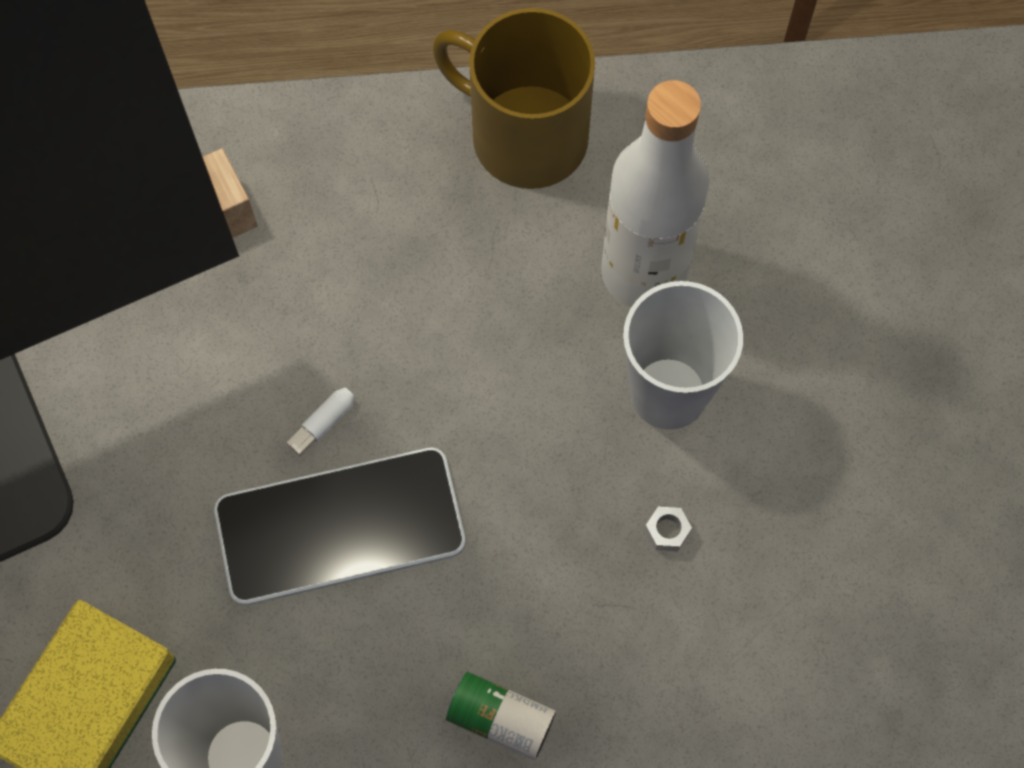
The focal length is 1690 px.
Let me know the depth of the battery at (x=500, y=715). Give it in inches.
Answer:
40.8 inches
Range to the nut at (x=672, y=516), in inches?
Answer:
43.4 inches
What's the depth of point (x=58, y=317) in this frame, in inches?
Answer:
40.1 inches
